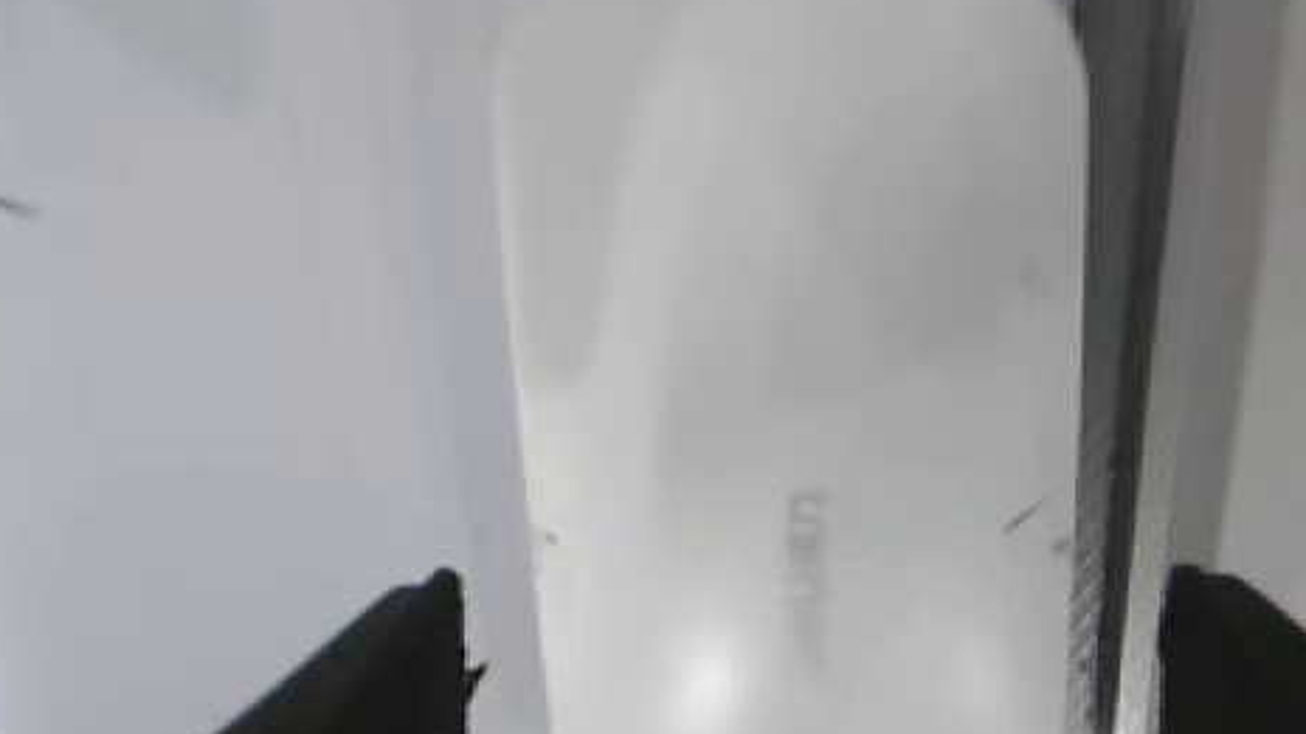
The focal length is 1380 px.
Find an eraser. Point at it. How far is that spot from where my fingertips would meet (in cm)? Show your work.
Where the fingertips would meet: at (809, 671), depth: about 12.1 cm
Eraser: at (792, 462), depth: about 14.7 cm
Ahead = object depth - fingertip depth = 14.7 - 12.1 = 2.6 cm
Right of the fingertips: about -0.2 cm
Down from the fingertips: about -1.7 cm
Straight-line distance = sqrt(ahead^2 + right^2 + down^2) = sqrt(2.6^2 + (-0.2)^2 + (-1.7)^2) = 3.1 cm
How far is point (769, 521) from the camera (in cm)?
14.9
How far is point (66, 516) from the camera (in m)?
0.176
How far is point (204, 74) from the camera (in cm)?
15.7
